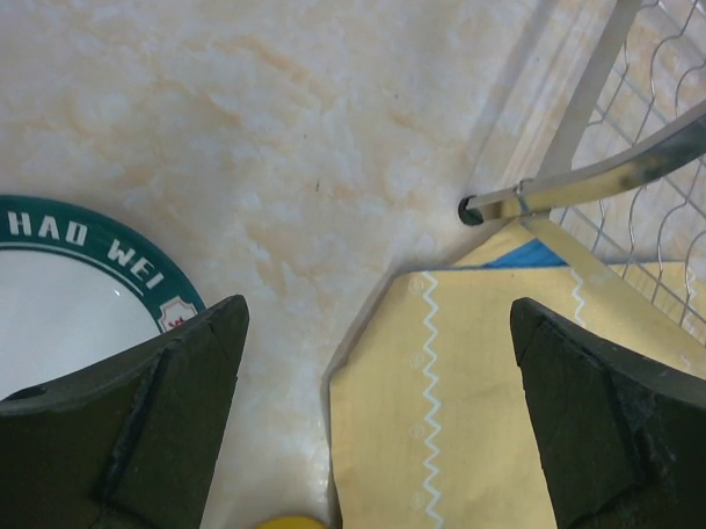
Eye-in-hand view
| the white plate near column 88, row 290 left-right relation to gripper | left |
| forward distance from fingertips along the tool axis to the yellow cloth near column 434, row 442 | 0.8 in |
| sensor-to-white plate near column 88, row 290 distance | 9.8 in |
| the yellow cloth near column 434, row 442 left/right of gripper | right |
